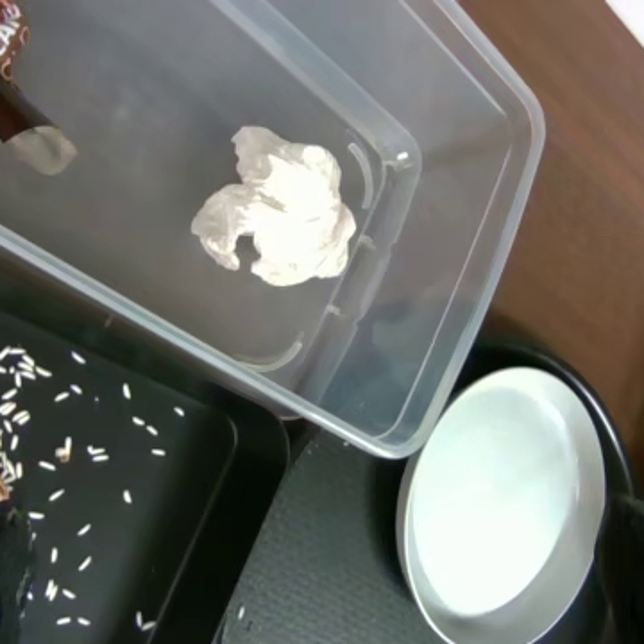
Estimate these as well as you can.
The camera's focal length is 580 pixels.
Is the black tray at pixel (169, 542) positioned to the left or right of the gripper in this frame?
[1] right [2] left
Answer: [2]
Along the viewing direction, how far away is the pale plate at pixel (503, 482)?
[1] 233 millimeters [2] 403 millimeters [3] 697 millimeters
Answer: [2]
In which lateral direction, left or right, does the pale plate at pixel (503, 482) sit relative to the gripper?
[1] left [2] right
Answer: [2]
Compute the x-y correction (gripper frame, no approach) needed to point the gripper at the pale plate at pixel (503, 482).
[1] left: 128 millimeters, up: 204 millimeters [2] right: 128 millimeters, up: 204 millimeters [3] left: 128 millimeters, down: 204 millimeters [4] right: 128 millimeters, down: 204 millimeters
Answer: [4]
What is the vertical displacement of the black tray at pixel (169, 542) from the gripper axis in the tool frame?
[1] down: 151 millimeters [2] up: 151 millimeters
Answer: [1]
